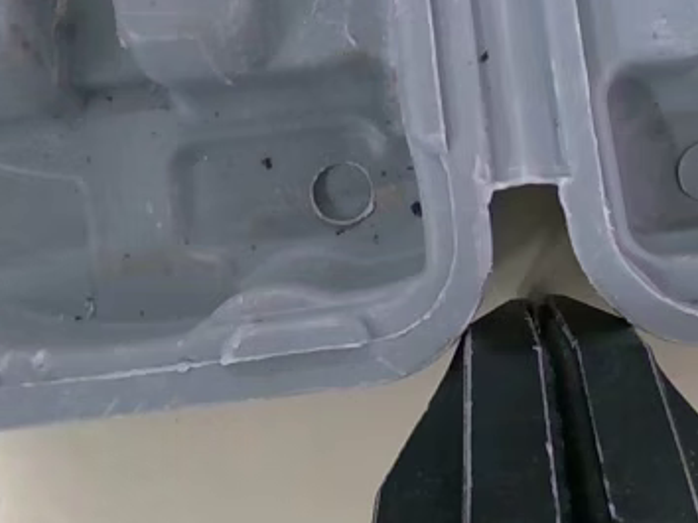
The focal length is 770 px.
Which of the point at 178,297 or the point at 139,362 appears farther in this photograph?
the point at 178,297

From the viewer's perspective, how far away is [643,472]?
6.0cm

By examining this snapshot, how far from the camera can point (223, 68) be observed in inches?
3.97

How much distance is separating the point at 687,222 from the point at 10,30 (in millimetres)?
89

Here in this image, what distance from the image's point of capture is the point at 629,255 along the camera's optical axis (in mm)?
79

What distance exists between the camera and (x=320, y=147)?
0.380 feet

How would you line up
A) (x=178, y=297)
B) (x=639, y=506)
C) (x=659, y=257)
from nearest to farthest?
(x=639, y=506), (x=659, y=257), (x=178, y=297)

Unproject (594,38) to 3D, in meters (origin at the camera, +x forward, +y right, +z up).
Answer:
(0.081, 0.026, 0.024)

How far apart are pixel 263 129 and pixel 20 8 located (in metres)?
0.03

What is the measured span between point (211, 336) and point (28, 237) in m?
0.05

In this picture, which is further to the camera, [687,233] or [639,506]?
[687,233]

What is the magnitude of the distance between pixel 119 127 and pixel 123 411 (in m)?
0.05

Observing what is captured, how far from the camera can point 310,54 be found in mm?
105

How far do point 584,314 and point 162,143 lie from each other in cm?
6.6

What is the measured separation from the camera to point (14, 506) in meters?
0.12

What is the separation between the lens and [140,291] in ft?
0.38

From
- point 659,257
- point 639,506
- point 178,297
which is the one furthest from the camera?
point 178,297

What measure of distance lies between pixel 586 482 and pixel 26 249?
0.298 feet

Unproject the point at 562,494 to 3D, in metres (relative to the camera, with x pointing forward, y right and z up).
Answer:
(0.059, 0.017, -0.019)

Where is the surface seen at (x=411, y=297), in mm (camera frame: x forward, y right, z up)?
(82, 7, -4)

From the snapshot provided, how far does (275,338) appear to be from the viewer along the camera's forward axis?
0.281 ft

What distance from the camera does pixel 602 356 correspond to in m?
0.07
